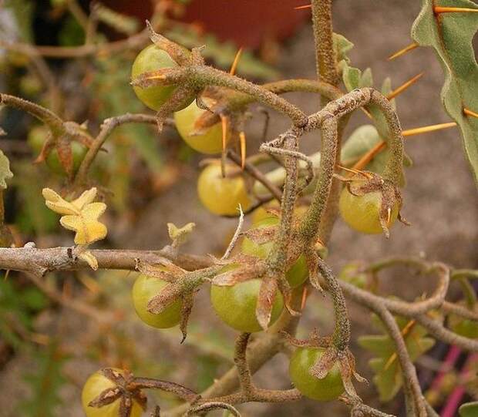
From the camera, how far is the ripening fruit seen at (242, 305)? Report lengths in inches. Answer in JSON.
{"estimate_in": 10.3}
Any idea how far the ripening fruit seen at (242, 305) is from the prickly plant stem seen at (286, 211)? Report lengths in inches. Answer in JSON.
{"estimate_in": 1.0}
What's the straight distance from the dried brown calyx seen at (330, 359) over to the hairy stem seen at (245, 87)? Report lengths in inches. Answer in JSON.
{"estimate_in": 3.0}
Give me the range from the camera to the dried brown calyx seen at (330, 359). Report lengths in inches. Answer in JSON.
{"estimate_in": 11.1}
